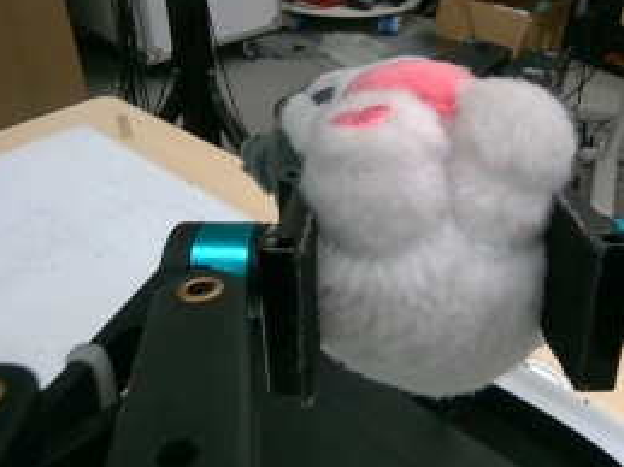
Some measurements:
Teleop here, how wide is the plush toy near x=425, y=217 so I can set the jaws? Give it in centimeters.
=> 4.3
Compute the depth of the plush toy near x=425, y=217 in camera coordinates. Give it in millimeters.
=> 87
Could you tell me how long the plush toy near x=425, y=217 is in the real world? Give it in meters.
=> 0.063
